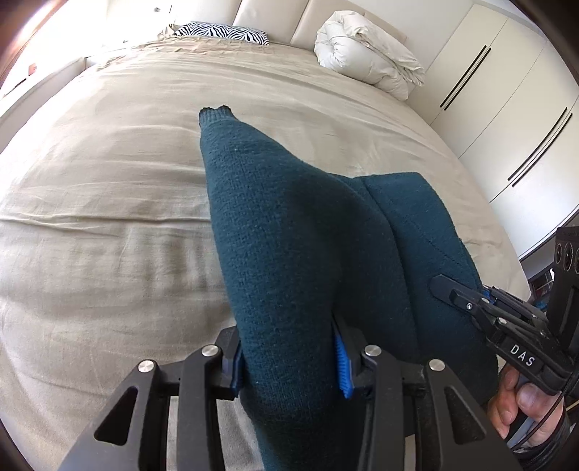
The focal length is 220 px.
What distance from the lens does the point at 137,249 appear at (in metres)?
0.149

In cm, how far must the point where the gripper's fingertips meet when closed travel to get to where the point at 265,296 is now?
4.9

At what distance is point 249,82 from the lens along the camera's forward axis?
41.2 centimetres

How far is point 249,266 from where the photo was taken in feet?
0.294

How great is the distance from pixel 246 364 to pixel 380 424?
0.054 m

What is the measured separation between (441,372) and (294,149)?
311mm

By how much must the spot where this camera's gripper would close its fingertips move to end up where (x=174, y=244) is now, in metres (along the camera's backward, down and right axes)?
(-0.034, -0.040, -0.095)

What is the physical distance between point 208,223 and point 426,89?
2.571 metres

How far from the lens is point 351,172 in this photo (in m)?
0.321

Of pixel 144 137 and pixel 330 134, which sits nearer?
pixel 144 137

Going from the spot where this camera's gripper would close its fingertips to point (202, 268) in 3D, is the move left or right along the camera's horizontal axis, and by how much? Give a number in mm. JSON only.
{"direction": "left", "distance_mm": 69}

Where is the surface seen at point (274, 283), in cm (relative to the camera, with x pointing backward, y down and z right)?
(-8.7, 1.3, -0.7)

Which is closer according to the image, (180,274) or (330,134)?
(180,274)

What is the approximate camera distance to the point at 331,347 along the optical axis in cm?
8.8

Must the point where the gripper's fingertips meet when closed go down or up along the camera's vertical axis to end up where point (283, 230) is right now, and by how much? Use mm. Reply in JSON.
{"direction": "up", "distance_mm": 43}

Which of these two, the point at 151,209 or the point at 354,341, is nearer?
the point at 354,341

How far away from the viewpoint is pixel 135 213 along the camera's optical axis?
16.2 cm

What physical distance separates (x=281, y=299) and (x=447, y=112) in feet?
7.813

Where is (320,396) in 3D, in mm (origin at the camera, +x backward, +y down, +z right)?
(-75, 58, 12)

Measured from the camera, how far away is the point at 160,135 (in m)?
0.220

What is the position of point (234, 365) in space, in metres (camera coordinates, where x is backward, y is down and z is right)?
(-0.071, 0.042, -0.020)

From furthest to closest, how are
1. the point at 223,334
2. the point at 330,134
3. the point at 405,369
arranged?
1. the point at 330,134
2. the point at 223,334
3. the point at 405,369

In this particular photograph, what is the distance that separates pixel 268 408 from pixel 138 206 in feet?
0.630

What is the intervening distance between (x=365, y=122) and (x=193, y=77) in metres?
0.449

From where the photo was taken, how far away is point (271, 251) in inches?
3.62

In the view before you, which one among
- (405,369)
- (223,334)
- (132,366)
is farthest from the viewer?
(132,366)

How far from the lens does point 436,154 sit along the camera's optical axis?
0.663 m
